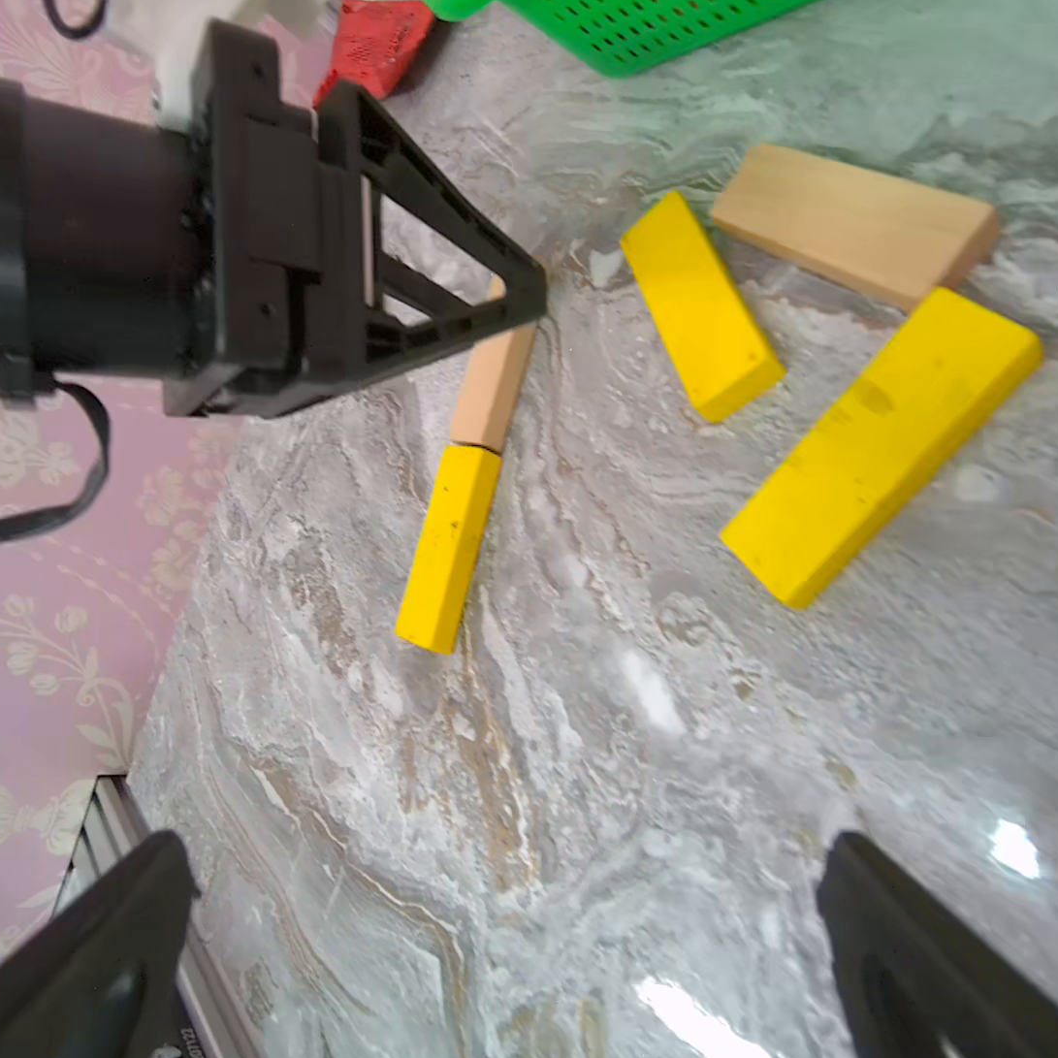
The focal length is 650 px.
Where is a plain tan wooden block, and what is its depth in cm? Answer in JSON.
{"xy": [894, 238], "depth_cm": 19.6}
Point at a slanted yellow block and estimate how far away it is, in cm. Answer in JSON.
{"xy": [467, 468], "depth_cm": 31.1}
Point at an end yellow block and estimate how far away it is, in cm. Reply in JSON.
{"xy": [958, 355], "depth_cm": 17.5}
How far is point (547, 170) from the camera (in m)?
0.353
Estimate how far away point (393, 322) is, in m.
0.163
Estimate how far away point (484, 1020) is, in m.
0.243
